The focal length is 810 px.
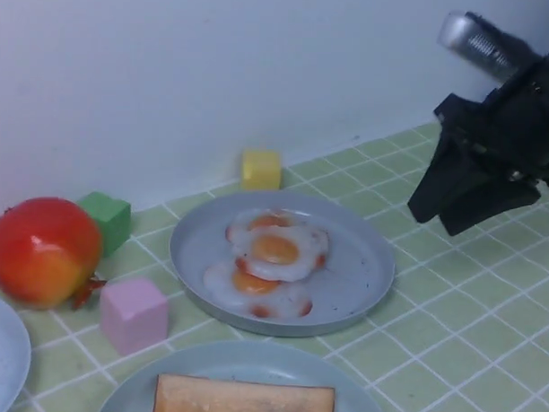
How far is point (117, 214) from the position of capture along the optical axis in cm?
66.6

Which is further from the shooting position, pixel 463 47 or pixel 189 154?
pixel 189 154

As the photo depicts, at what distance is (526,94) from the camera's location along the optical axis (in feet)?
1.71

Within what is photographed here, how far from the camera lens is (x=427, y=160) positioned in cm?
88.0

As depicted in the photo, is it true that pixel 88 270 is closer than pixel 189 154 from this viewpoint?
Yes

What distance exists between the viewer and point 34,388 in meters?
0.55

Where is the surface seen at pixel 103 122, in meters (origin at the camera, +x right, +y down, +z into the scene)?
(-0.137, -0.067, 0.667)

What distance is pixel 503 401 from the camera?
578 mm

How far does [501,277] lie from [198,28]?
0.34 m

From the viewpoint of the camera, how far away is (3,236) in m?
0.57

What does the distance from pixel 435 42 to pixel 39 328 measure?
53.6 centimetres

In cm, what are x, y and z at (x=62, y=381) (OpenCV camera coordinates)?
(-13.8, 11.5, 55.4)

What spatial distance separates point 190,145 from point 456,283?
10.50 inches

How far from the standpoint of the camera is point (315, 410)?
0.52 meters

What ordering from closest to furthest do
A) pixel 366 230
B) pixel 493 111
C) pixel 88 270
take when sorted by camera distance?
pixel 493 111
pixel 88 270
pixel 366 230

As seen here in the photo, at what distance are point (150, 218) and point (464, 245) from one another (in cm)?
28.8

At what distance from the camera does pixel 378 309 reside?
65.0cm

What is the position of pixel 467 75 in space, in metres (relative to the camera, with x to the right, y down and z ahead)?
(0.237, -0.160, 0.976)

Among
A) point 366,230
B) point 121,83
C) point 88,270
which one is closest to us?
point 88,270

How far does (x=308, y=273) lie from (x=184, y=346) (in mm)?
128

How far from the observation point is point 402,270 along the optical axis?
70.0cm

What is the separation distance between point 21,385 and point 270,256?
0.22m
